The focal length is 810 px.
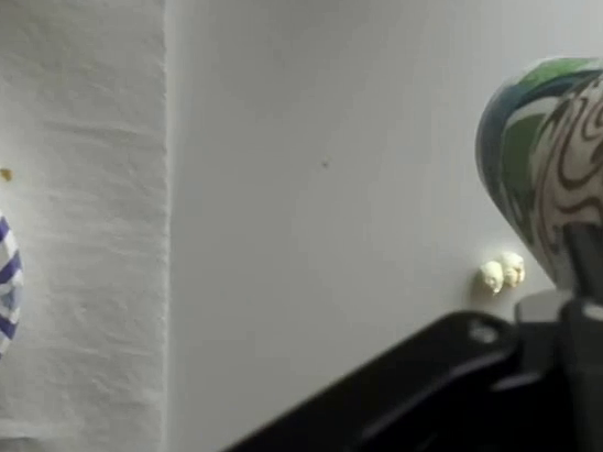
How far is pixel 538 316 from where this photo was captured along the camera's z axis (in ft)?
0.44

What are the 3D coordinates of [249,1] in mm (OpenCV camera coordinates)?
(-21, -94, 343)

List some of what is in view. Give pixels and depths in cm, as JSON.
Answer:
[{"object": "cup", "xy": [585, 141], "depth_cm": 17.3}]

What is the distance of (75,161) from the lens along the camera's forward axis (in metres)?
0.37

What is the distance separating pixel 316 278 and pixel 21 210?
13.2cm

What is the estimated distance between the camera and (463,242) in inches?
15.28

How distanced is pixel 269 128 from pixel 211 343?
0.11m

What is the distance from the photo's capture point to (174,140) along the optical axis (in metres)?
0.37

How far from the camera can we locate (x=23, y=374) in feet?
1.35

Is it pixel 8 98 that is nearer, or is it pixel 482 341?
pixel 482 341

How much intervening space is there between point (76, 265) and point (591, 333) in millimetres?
309

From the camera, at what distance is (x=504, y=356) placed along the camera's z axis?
0.12 metres

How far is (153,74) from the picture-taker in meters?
0.35

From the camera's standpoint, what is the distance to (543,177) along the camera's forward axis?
0.619 ft

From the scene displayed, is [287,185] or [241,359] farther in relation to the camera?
[241,359]

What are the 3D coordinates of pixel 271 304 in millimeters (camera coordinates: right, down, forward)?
(-13, 38, 400)

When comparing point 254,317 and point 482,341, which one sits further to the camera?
point 254,317

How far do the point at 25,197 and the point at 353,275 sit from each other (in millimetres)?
148
